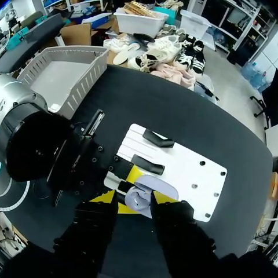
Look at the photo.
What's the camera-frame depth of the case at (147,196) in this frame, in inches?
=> In this image, the depth of the case at (147,196) is roughly 4.6 inches.
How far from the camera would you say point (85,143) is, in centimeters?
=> In this image, the depth of point (85,143) is roughly 12.1 centimeters.
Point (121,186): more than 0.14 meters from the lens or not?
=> yep
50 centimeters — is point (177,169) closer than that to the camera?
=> yep
